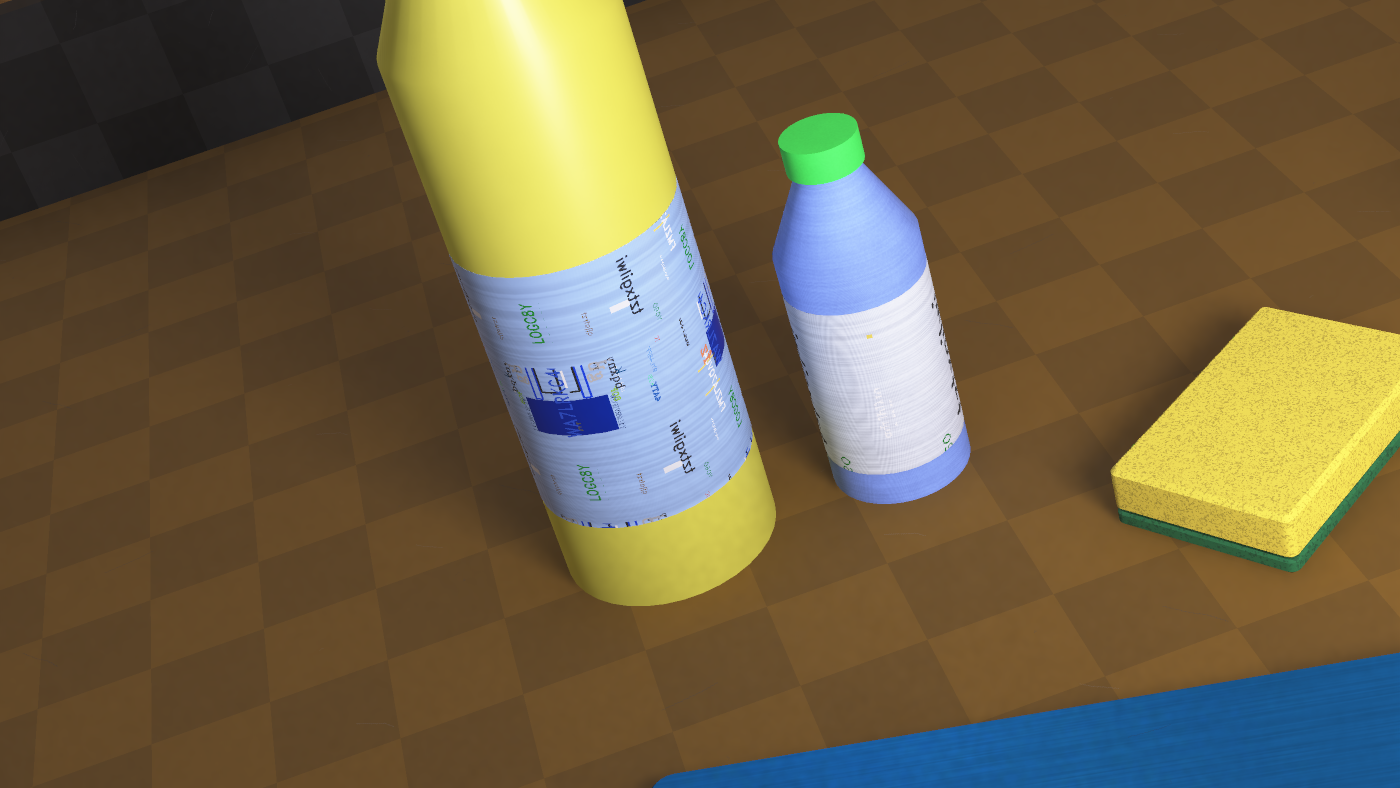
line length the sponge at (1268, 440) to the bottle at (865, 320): 6.0 inches.
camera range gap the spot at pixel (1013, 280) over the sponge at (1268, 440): 7.0 inches.
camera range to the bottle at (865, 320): 31.1 inches.
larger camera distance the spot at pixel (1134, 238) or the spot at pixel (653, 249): The spot at pixel (1134, 238).
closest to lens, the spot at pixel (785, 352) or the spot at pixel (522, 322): The spot at pixel (522, 322).
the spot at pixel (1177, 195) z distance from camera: 38.3 inches.
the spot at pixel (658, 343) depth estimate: 30.2 inches.
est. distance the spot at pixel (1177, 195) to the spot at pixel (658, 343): 12.6 inches.
